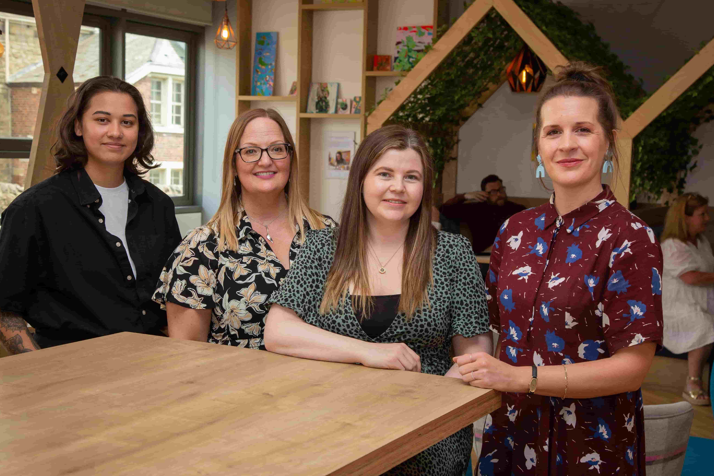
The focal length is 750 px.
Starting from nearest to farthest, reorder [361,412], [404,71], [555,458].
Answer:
[361,412], [555,458], [404,71]

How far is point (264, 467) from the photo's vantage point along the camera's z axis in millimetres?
1081

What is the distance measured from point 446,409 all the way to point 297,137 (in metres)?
5.22

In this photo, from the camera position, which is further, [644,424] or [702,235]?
[702,235]

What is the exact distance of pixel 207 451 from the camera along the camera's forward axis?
1.14 metres

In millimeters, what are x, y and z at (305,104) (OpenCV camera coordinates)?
(-452, -1169, 6529)

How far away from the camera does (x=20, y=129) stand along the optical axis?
599 centimetres

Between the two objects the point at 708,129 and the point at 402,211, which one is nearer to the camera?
the point at 402,211

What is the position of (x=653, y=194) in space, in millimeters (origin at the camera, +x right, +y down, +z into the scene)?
(2412, -354, 6097)

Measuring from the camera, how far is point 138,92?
2.50 meters

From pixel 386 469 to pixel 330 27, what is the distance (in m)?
5.70

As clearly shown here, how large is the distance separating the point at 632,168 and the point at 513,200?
2.72 m

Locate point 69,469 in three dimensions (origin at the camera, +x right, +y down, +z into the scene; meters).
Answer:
(-0.41, 0.33, 1.06)

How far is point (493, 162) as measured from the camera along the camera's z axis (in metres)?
6.91

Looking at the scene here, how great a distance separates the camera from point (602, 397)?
1742mm

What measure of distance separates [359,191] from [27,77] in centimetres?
494

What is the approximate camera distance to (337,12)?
6412 mm

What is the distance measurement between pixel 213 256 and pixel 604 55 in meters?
4.62

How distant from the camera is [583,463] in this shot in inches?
68.4

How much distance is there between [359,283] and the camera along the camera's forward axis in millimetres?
1900

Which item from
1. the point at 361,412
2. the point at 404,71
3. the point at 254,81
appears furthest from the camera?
the point at 254,81

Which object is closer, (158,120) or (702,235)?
(702,235)

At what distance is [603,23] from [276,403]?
19.0 feet
